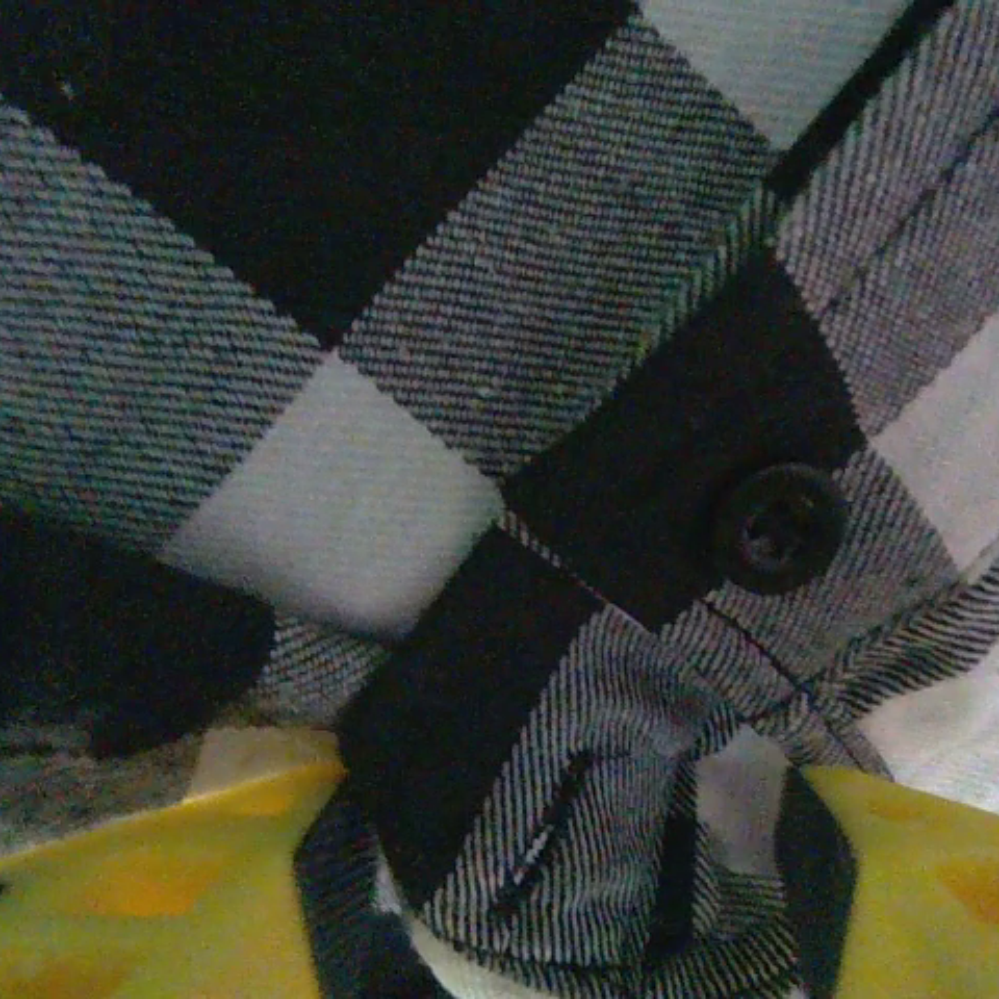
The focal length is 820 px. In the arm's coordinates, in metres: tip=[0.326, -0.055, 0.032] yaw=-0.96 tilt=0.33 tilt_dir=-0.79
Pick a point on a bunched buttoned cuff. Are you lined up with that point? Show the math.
Bunched buttoned cuff: at (777, 519)
Going straight down, the gripper lands at: (577, 754)
Offset right in the picture ≈ 0.018 m
Offset up in the picture ≈ 0.033 m
Picture right, in the arm's axes = (cos(yaw), sin(yaw)) = (cos(-0.96), sin(-0.96)) = (0.574, -0.819)
Picture up, in the arm's axes = (-sin(yaw), cos(yaw)) = (0.819, 0.574)
Move = offset right * picture right + offset up * picture up = 0.018 * (0.574, -0.819) + 0.033 * (0.819, 0.574) = (0.037, 0.004) m
Target = tip + move = (0.326, -0.055) + (0.037, 0.004) = (0.363, -0.051) m
Distance to move = sqrt(0.037^2 + 0.004^2) = 0.037 m
Lined up (within 0.02 m)? 0.037 >= 0.02, so no
